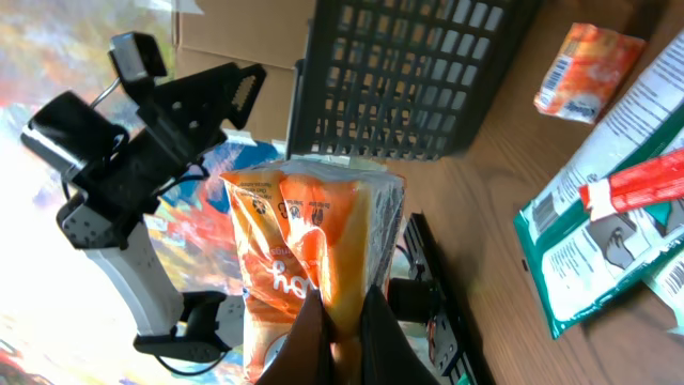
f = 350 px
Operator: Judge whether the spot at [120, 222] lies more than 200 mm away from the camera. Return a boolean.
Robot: true
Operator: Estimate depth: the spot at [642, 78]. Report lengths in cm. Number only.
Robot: 26.4
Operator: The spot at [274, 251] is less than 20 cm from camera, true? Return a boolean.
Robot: true
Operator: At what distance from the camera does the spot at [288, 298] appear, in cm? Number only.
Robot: 11.0
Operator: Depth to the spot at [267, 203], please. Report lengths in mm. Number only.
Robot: 102
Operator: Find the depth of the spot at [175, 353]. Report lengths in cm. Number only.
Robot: 49.6
